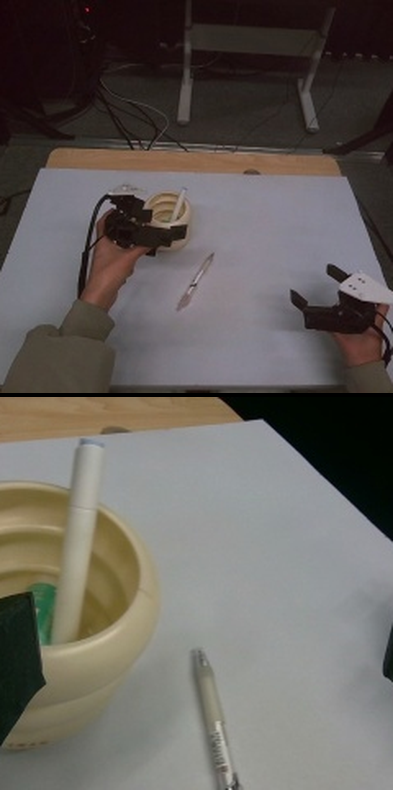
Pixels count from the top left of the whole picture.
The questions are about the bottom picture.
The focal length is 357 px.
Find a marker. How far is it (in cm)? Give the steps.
Pixel: (77, 536)
Endpoints: (65, 540), (92, 544)
Apparent size = sqrt((92 - 65)^2 + (544 - 540)^2) = 27 px
Actual size ≈ 1.2 cm
Depth = focal length * actual size / apparent size = 357 * 1.2 / 27 = 15.9 cm
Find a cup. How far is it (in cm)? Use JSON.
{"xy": [59, 680], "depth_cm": 11.9}
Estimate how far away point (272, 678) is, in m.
0.27
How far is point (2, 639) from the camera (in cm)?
7.4
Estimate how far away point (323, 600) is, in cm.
34.8
